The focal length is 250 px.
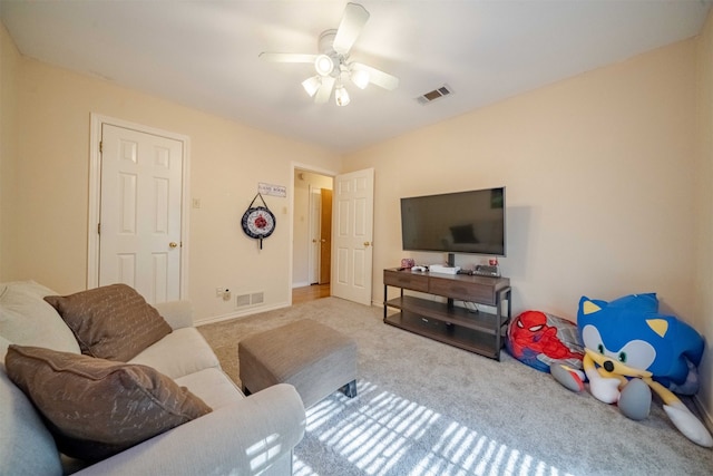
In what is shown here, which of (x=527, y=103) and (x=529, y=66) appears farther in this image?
(x=527, y=103)

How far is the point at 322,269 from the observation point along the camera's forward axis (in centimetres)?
537

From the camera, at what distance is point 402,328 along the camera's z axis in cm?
271

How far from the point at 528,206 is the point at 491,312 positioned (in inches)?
44.3

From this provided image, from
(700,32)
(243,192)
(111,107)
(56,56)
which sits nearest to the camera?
(700,32)

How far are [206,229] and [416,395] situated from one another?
2.71 metres

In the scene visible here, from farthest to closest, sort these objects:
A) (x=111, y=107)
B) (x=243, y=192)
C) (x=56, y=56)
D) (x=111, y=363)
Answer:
(x=243, y=192)
(x=111, y=107)
(x=56, y=56)
(x=111, y=363)

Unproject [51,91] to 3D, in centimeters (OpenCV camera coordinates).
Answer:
(-252, -121, 206)

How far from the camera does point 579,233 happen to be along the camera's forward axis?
213 centimetres

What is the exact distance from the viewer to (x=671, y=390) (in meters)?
1.58

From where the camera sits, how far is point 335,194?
413 centimetres

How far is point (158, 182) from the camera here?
2.55 m

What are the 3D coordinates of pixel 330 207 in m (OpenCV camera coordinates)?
(-0.59, -0.67, 5.57)

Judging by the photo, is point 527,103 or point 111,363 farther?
point 527,103

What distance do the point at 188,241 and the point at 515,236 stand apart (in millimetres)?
3433

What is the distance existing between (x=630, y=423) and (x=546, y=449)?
2.03 ft

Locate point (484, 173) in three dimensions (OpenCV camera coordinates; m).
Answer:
(1.38, -0.70, 2.69)

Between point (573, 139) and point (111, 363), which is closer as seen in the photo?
point (111, 363)

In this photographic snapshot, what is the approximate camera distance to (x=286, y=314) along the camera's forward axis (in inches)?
126

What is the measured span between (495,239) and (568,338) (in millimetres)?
945

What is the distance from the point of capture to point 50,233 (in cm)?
208

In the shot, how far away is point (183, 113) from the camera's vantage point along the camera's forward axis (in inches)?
106

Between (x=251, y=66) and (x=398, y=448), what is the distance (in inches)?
109
